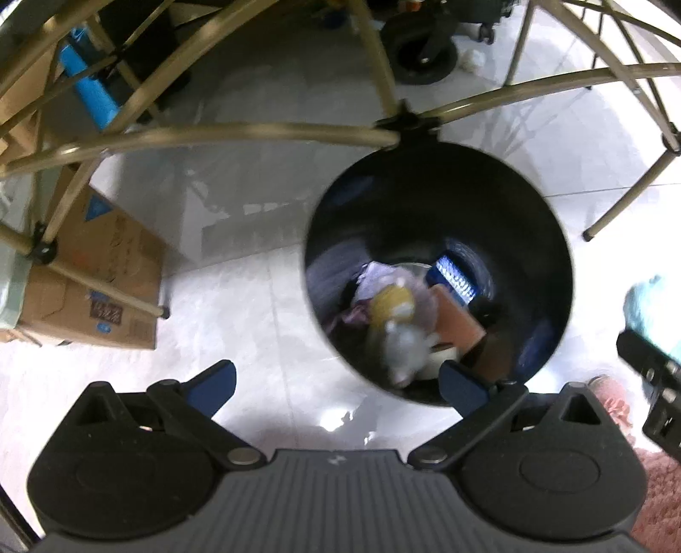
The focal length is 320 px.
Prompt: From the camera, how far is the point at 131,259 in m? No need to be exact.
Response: around 0.46 metres

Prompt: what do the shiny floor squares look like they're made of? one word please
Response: tile

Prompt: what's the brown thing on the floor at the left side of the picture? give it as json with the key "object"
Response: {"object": "cardboard box"}

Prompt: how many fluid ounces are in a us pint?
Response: there are 16 us fluid ounces in a us pint.

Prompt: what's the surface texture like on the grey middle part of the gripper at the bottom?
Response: ridged with fine parallel lines

